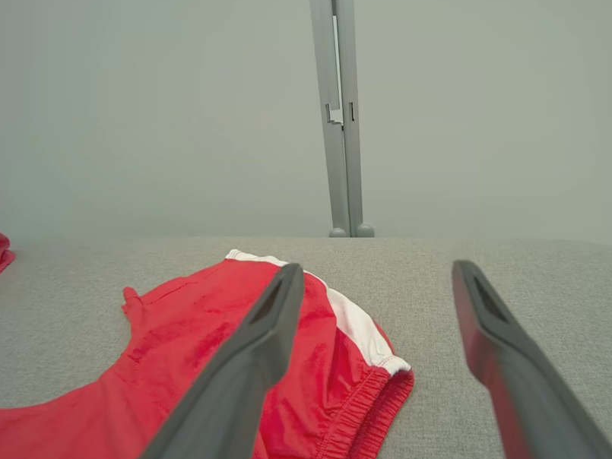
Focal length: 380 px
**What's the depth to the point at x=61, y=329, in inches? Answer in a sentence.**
Relative to the camera, the point at x=61, y=329 sits at a depth of 14.8 inches.

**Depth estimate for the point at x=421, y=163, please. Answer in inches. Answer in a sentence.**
The camera is separated from the point at x=421, y=163 by 28.1 inches.

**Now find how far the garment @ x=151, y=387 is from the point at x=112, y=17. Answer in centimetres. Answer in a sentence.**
The 3D distance between the point at x=112, y=17 and the garment @ x=151, y=387 comes to 69.4 centimetres.

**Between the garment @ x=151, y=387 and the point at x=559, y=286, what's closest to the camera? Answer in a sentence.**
Comparing the garment @ x=151, y=387 with the point at x=559, y=286, the nearer to the camera is the garment @ x=151, y=387.

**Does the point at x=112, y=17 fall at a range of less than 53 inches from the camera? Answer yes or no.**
yes

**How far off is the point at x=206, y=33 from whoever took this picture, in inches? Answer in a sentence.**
The point at x=206, y=33 appears at a camera distance of 27.4 inches.

